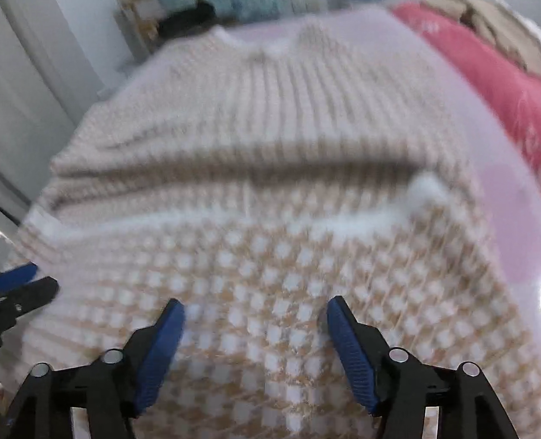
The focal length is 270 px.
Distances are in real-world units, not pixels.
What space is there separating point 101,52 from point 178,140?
5.292ft

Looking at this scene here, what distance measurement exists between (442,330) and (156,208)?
0.187 m

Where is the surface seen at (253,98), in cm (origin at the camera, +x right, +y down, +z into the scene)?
(-1.4, -10.5, 21.2)

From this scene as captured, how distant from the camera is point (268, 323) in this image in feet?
0.366

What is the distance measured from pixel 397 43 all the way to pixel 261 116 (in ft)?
0.909

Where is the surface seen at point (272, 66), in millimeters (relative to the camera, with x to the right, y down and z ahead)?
(3, -162, 247)

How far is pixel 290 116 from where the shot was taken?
7.57 inches

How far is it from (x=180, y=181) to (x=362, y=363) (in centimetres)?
16.3

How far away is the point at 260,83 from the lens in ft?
0.750

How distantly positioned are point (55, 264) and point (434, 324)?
0.281 metres

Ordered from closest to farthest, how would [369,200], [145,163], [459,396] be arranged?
[459,396]
[369,200]
[145,163]

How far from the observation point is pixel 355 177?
159 mm

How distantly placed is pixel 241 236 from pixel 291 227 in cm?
2.7

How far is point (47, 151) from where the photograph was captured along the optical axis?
0.977 meters

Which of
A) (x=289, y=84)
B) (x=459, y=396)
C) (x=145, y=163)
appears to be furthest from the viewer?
(x=289, y=84)

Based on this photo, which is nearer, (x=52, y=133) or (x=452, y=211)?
(x=452, y=211)

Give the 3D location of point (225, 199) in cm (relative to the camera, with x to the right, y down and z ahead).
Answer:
(-2.9, -1.3, 16.8)

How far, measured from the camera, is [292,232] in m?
0.136

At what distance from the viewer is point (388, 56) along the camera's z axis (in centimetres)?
21.4

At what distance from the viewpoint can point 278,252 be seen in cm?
13.1

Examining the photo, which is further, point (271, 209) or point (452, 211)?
point (271, 209)

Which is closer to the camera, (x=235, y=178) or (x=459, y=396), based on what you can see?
(x=459, y=396)

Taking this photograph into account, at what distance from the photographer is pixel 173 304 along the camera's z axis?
102mm
